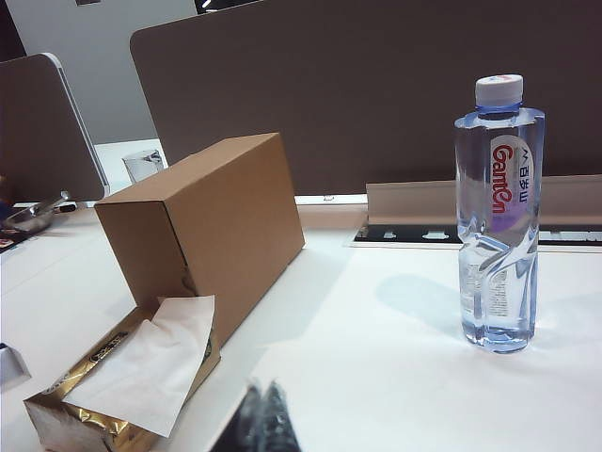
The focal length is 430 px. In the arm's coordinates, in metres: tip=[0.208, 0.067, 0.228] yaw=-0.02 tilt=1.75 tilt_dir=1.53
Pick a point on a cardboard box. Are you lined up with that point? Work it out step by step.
Cardboard box: at (202, 222)
Spot straight below the gripper: below the image
Offset right in the image ≈ -0.111 m
Offset up in the image ≈ 0.316 m
Image right, in the arm's axes = (cos(yaw), sin(yaw)) = (cos(-0.02), sin(-0.02)) = (1.000, -0.020)
Image up, in the arm's axes = (-sin(yaw), cos(yaw)) = (0.020, 1.000)
Move = offset right · image right + offset up · image up = -0.111 · (1.000, -0.020) + 0.316 · (0.020, 1.000) = (-0.105, 0.318) m
Target = tip + move = (0.208, 0.067) + (-0.105, 0.318) = (0.103, 0.385) m
Length of the move = √((-0.105)² + 0.318²) = 0.335 m
Lined up (within 0.02 m)? 0.335 ≥ 0.02, so no
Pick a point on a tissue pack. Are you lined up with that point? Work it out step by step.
Tissue pack: at (123, 386)
Spot straight below the gripper: below the image
Offset right in the image ≈ -0.168 m
Offset up in the image ≈ 0.198 m
Image right, in the arm's axes = (cos(yaw), sin(yaw)) = (cos(-0.02), sin(-0.02)) = (1.000, -0.020)
Image up, in the arm's axes = (-sin(yaw), cos(yaw)) = (0.020, 1.000)
Move = offset right · image right + offset up · image up = -0.168 · (1.000, -0.020) + 0.198 · (0.020, 1.000) = (-0.164, 0.201) m
Target = tip + move = (0.208, 0.067) + (-0.164, 0.201) = (0.044, 0.268) m
Length of the move = √((-0.164)² + 0.201²) = 0.259 m
Lined up (within 0.02 m)? 0.259 ≥ 0.02, so no
